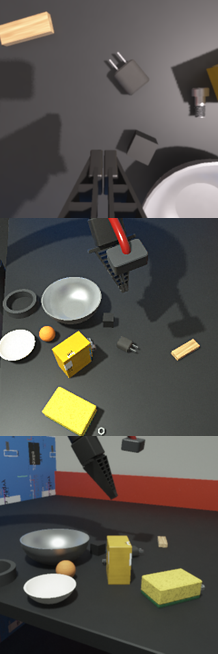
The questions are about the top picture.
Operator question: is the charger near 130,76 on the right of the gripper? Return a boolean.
True
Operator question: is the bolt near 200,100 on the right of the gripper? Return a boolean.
True
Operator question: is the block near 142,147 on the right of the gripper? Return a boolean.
True
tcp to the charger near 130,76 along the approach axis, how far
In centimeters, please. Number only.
12.8
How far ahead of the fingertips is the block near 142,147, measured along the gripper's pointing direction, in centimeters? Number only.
8.3
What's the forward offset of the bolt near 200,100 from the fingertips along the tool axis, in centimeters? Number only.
11.3
